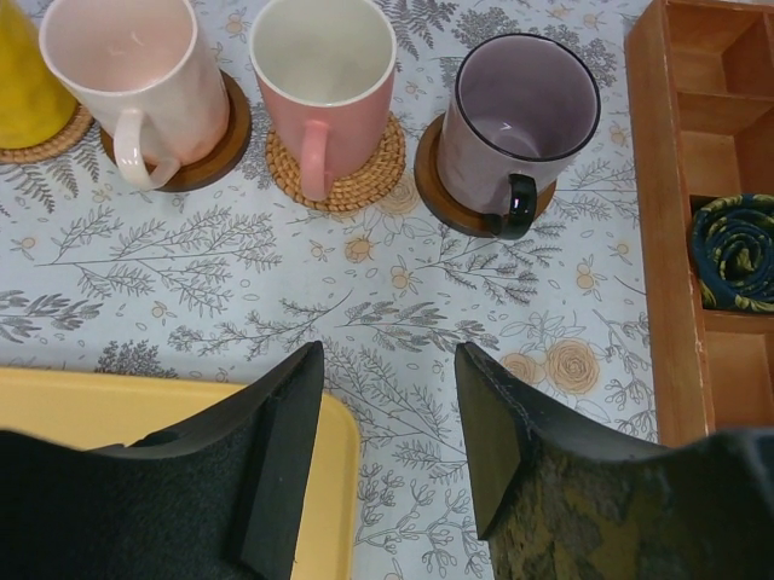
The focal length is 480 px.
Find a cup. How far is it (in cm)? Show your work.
Pixel: (323, 54)
Edges: (264, 100), (390, 100)
Size in pixels = 390 - 264 = 126 px
Actual size: about 7.2 cm
Depth = focal length * actual size / size in pixels = 480 * 7.2 / 126 = 27.4 cm
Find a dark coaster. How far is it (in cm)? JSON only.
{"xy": [461, 218], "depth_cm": 34.4}
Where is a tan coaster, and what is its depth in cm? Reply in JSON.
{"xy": [353, 192], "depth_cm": 35.0}
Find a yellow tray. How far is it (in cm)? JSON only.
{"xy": [85, 411], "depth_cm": 30.2}
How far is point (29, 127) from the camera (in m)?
0.321
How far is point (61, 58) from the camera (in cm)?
26.8
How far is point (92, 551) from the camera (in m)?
0.042
